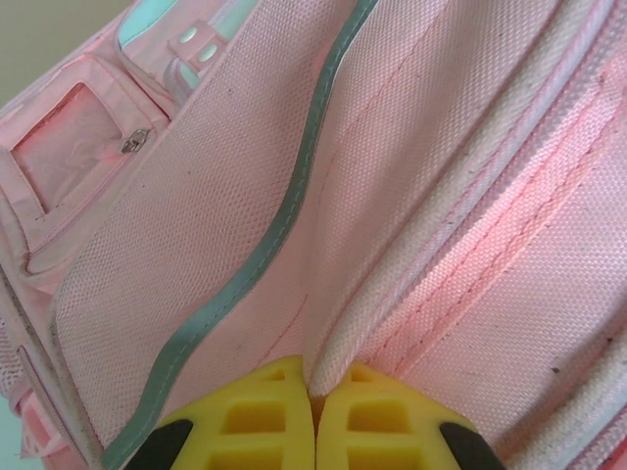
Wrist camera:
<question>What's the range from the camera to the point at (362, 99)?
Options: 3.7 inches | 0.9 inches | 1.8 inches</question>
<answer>3.7 inches</answer>
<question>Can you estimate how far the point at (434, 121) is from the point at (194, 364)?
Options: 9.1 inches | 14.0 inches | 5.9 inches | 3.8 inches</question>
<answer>3.8 inches</answer>
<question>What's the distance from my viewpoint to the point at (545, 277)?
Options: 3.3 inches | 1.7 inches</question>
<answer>3.3 inches</answer>
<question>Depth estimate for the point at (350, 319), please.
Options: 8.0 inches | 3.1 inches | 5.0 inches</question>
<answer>3.1 inches</answer>
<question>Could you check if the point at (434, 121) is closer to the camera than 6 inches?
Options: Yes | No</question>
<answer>Yes</answer>
